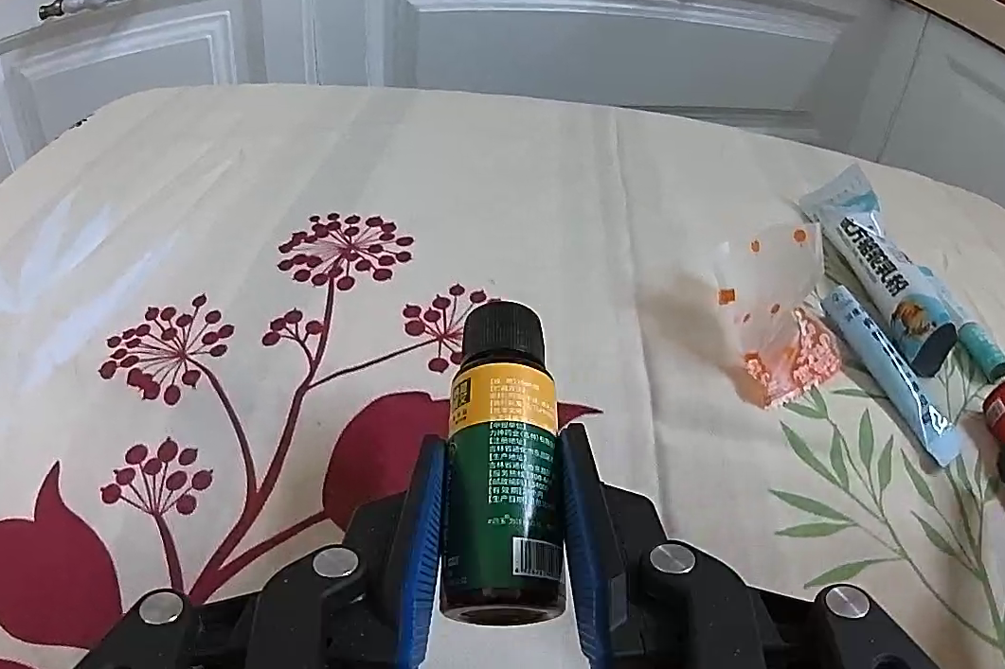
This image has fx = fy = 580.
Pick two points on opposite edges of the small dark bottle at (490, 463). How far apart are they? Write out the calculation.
Real span ≈ 2.0 cm
Edge pixels: (449, 463), (555, 463)
Apparent span = 555 - 449 = 106 px
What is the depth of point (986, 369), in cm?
20.0
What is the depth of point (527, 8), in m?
0.529
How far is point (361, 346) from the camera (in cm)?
19.6
